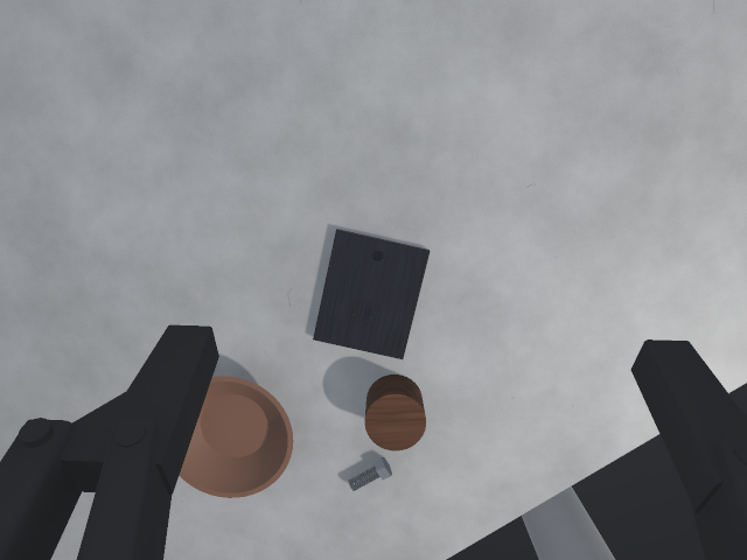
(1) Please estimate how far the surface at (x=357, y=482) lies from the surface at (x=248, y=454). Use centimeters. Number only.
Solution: 9.1
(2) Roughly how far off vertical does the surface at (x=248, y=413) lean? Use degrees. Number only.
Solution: 90
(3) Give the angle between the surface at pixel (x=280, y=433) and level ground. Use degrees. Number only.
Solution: 47
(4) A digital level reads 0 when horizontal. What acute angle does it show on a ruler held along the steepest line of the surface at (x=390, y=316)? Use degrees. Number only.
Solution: 0
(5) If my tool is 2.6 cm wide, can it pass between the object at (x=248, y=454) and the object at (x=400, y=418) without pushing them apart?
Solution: yep
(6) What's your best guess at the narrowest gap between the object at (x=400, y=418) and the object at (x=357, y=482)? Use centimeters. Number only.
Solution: 2.4
